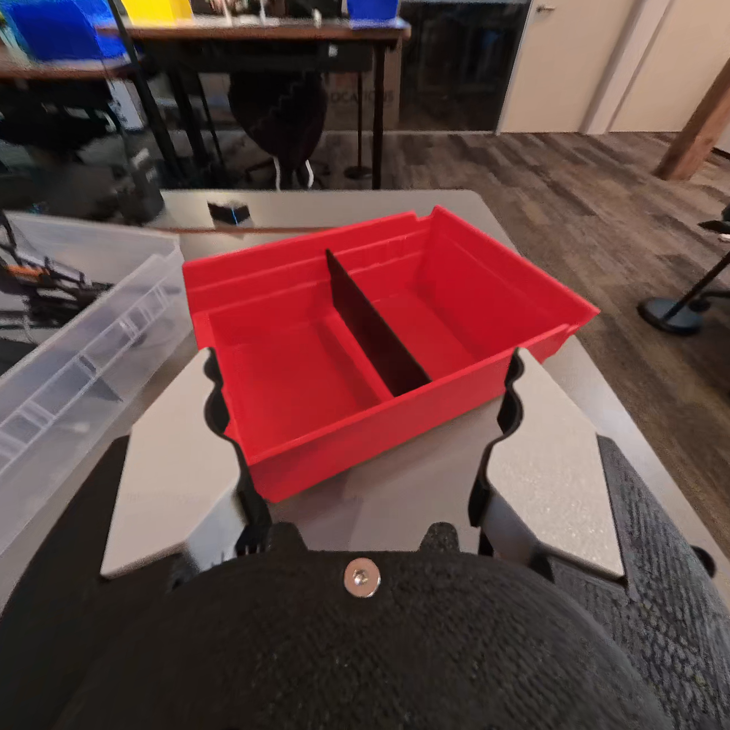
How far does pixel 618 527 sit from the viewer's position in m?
0.061

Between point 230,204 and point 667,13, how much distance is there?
4589 millimetres

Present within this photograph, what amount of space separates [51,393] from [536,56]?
4377mm

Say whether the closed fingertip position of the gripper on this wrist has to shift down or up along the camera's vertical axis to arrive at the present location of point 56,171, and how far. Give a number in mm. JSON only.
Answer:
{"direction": "up", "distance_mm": 327}

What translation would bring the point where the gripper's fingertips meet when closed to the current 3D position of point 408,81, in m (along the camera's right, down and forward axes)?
(0.435, -2.798, 2.881)

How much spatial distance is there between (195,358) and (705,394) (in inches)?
67.29

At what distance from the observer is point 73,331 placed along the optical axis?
0.730 feet

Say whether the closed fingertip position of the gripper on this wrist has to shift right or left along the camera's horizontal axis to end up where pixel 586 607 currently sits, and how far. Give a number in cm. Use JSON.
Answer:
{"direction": "right", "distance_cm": 3.6}

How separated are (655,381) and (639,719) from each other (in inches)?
62.88

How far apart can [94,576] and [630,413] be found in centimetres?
145.7

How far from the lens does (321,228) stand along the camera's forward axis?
53.3cm

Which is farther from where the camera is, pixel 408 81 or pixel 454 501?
pixel 408 81

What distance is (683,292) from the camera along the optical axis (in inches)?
61.31

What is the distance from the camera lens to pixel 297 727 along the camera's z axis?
0.037 m

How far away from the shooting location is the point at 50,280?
0.303 m

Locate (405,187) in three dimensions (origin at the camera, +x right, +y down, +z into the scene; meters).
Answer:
(0.317, -1.392, 2.398)

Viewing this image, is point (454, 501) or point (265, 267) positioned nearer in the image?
point (454, 501)

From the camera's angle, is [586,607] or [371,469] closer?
[586,607]

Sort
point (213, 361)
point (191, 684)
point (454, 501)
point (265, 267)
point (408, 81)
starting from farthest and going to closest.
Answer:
1. point (408, 81)
2. point (265, 267)
3. point (454, 501)
4. point (213, 361)
5. point (191, 684)

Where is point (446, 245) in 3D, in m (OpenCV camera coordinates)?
(0.094, -0.137, 0.353)

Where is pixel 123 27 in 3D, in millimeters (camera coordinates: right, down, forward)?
(-885, -1238, 1124)

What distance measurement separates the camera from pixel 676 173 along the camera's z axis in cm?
246.0

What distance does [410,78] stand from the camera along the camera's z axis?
3.011 metres

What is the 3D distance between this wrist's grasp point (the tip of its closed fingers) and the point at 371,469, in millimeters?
146

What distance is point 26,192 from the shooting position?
458 millimetres

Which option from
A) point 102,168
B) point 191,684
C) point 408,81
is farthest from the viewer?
point 408,81
